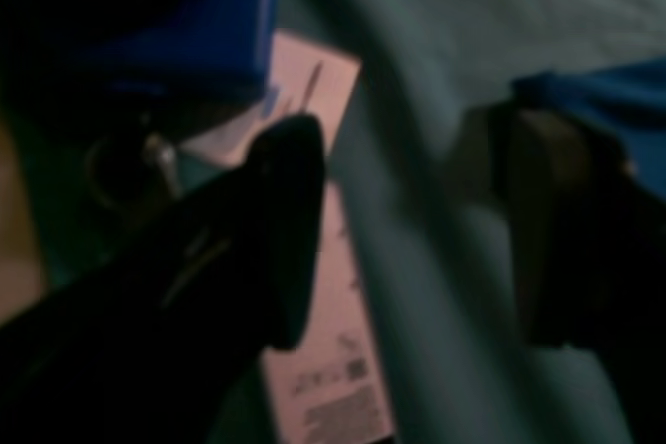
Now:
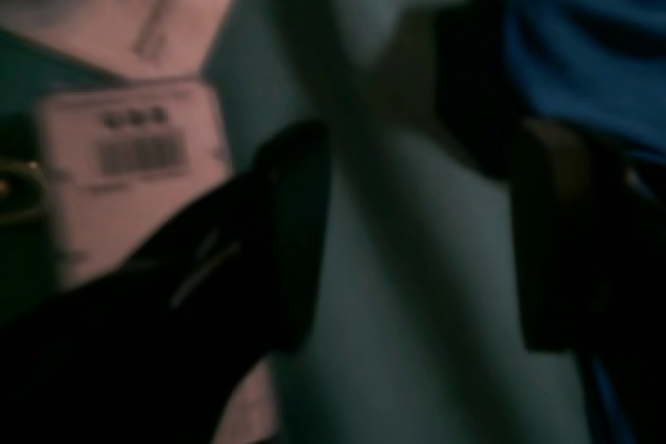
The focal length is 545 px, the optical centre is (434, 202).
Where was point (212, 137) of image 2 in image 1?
[338, 221]
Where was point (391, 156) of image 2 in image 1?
[462, 223]
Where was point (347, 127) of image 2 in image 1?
[429, 204]
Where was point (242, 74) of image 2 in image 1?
[354, 171]
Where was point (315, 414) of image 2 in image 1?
[417, 418]
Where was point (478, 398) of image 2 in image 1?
[537, 406]
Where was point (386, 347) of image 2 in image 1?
[466, 367]
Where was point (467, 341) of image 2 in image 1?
[526, 362]
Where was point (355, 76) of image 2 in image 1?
[433, 165]
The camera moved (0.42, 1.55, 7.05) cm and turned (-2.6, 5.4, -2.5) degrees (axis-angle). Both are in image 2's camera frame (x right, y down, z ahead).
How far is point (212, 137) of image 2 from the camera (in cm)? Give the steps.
Match in image 1: (338, 221)
Lens distortion: small
Corrected for the turn = (338, 221) rotated by (2.6, -5.4, 2.5) degrees = (284, 191)
Shift in x = 284 - 212 = 72 px
Pixels from centre = 284 - 434 = -150 px
Depth = (focal length × move right - pixels from centre × move ahead) / shift = (545 × 0.42 - (-150) × 7.05) / 72 = (228.9 - (-1057.5)) / 72 = 1286.4 / 72 = 17.9 cm
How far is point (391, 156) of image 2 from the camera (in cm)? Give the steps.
Match in image 1: (462, 223)
Lens distortion: small
Corrected for the turn = (462, 223) rotated by (2.6, -5.4, 2.5) degrees = (410, 198)
Shift in y = 198 - 156 = 42 px
Pixels from centre = 198 - 202 = -4 px
Depth = (focal length × move down - pixels from centre × move ahead) / shift = (545 × 1.55 - (-4) × 7.05) / 42 = (844.75 - (-28.2)) / 42 = 872.95 / 42 = 20.8 cm
